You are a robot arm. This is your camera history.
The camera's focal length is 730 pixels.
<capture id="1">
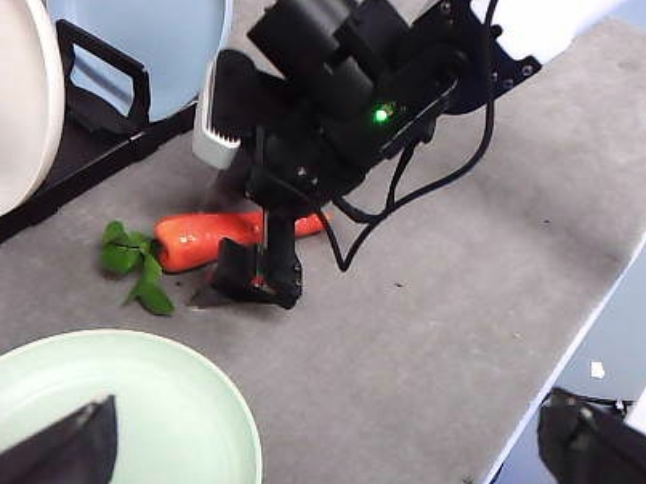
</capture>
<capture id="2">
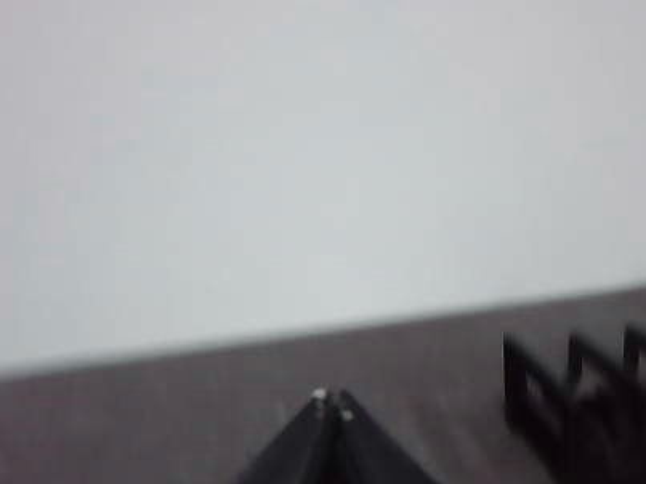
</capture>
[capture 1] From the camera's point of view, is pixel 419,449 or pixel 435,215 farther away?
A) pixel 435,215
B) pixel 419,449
A) pixel 435,215
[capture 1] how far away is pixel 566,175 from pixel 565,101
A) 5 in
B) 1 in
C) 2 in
A) 5 in
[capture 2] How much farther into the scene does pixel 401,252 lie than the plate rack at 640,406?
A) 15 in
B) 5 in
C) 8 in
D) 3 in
A) 15 in
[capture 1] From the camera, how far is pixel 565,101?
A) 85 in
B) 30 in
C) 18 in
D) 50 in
B) 30 in
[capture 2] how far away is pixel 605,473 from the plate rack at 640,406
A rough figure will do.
2 in
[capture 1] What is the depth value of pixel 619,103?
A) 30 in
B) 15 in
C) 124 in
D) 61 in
A) 30 in
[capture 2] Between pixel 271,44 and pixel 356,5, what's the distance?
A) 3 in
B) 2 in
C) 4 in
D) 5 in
C) 4 in
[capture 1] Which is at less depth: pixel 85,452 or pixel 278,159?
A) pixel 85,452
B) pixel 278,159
A) pixel 85,452
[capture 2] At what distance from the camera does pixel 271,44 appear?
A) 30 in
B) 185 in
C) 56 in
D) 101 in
A) 30 in
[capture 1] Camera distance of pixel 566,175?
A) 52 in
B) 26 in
B) 26 in
